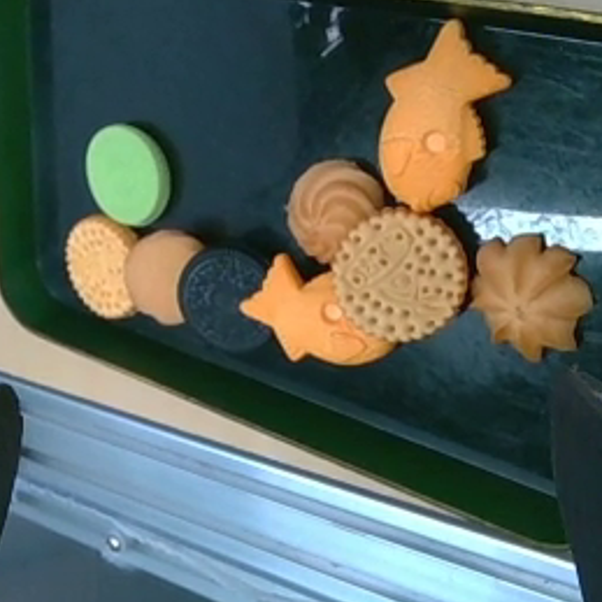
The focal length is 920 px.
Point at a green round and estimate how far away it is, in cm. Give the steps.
Location: (126, 159)
Opposite edges: (111, 125), (144, 224)
Span in the image = sqrt((144 - 111)**2 + (224 - 125)**2) = 104 px
Physical span ~ 4.5 cm
Distance = focal length * physical span / span in the image = 920 * 4.5 / 104 = 39.8 cm
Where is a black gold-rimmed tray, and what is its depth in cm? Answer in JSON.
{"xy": [254, 70], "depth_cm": 35.8}
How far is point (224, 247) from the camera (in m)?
0.374
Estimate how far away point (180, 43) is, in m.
0.375
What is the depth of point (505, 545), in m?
0.362
